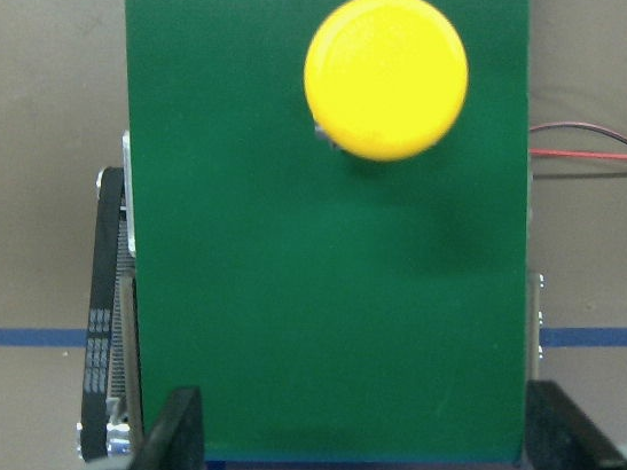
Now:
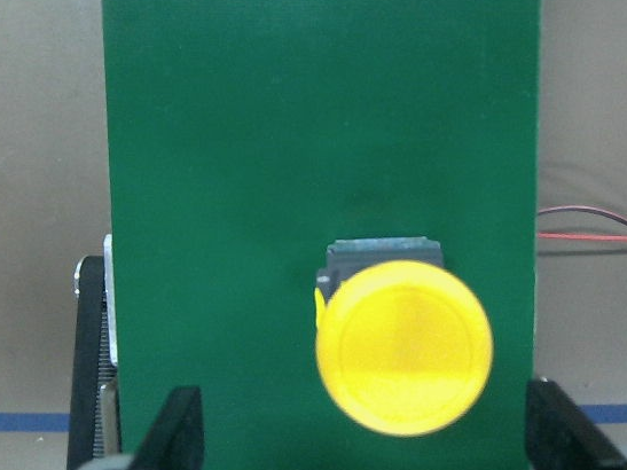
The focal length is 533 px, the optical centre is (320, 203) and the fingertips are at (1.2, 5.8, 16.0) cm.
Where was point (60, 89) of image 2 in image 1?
[85, 19]
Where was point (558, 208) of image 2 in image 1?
[557, 123]
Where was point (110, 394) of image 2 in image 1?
[128, 280]
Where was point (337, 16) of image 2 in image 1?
out of view
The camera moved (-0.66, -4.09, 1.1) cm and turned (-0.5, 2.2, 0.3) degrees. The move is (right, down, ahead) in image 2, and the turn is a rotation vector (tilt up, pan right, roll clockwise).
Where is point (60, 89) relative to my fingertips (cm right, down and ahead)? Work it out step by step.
Same point in image 1: (85, 19)
Lens distortion: small
With the camera's turn undone = (85, 19) rotated by (0.5, -2.2, -0.3) degrees = (58, 12)
Disparity in y = 12 − 89 = -77 px
Pixels from centre = 12 − 203 = -191 px
Depth = (focal length × move down − pixels from centre × move ahead) / disparity = (533 × (-4.09) − (-191) × 1.1) / (-77) = (-2179.97 − (-210.1)) / (-77) = -1969.87 / (-77) = 25.6 cm
Right of the camera = (x − centre x) × depth / focal length = (60 − 320) × 25.6 / 533 = -12.5 cm
Down from the camera = (y − centre y) × depth / focal length = (89 − 203) × 25.6 / 533 = -5.5 cm
Offset = (right, down, depth) − fingertips = (-12.5, -5.5, 25.6) − (1.2, 5.8, 16.0) = (-13.7, -11.3, 9.6) cm
Between the fingers? no
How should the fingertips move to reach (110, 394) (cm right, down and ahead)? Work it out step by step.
Same point in image 1: (128, 280)
Lens distortion: small
With the camera's turn undone = (128, 280) rotated by (0.5, -2.2, -0.3) degrees = (105, 277)
Disparity in y = 277 − 394 = -117 px
Pixels from centre = 277 − 203 = 74 px
Depth = (focal length × move down − pixels from centre × move ahead) / disparity = (533 × (-4.09) − 74 × 1.1) / (-117) = (-2179.97 − 81.4) / (-117) = -2261.37 / (-117) = 19.3 cm
Right of the camera = (x − centre x) × depth / focal length = (110 − 320) × 19.3 / 533 = -7.6 cm
Down from the camera = (y − centre y) × depth / focal length = (394 − 203) × 19.3 / 533 = 6.9 cm
Offset = (right, down, depth) − fingertips = (-7.6, 6.9, 19.3) − (1.2, 5.8, 16.0) = (-8.8, 1.1, 3.3) cm
Between the fingers? no
